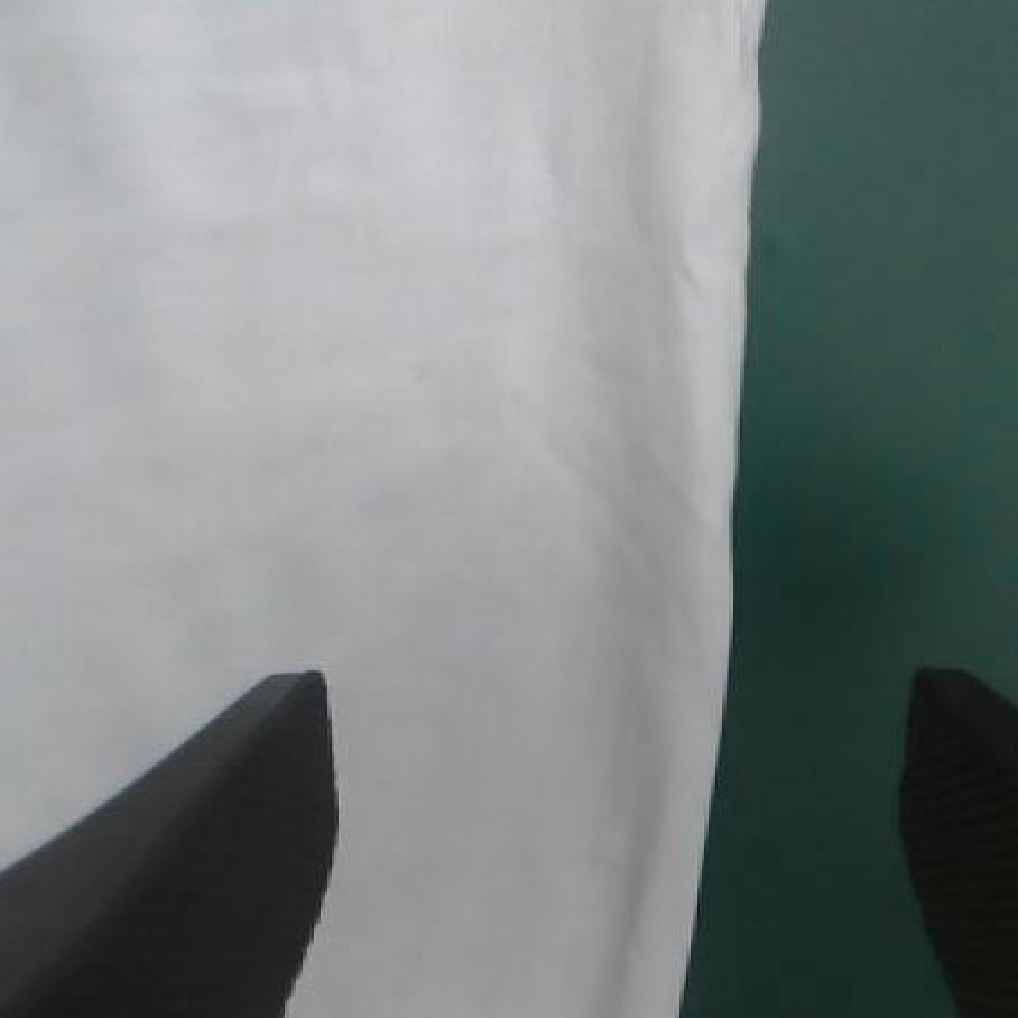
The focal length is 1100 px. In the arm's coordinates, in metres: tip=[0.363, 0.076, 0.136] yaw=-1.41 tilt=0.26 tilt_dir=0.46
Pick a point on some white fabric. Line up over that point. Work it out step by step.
White fabric: pixel (315, 297)
Going straight down, the gripper lands at: (634, 610)
Gap right in the image ≈ -0.051 m
Gap up in the image ≈ 0.050 m
Image right, in the arm's axes = (cos(yaw), sin(yaw)) = (cos(-1.41), sin(-1.41)) = (0.160, -0.987)
Image up, in the arm's axes = (-sin(yaw), cos(yaw)) = (0.987, 0.160)
Move = gap right * image right + gap up * image up = -0.051 * (0.160, -0.987) + 0.050 * (0.987, 0.160) = (0.041, 0.058) m
Goal = tip + move = (0.363, 0.076) + (0.041, 0.058) = (0.404, 0.134) m
Distance to move = sqrt(0.041^2 + 0.058^2) = 0.071 m
Already lined up (within 0.02 m)? 0.071 >= 0.02, so no
